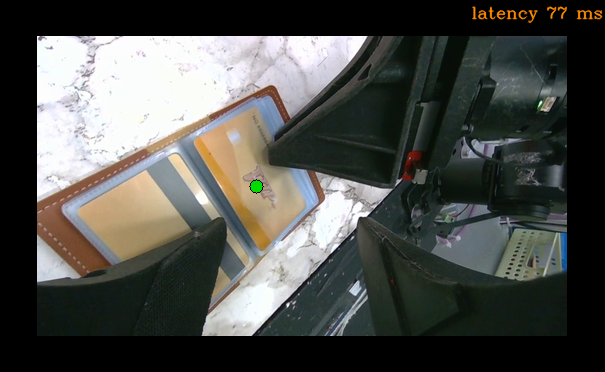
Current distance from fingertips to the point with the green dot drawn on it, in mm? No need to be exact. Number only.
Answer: 47
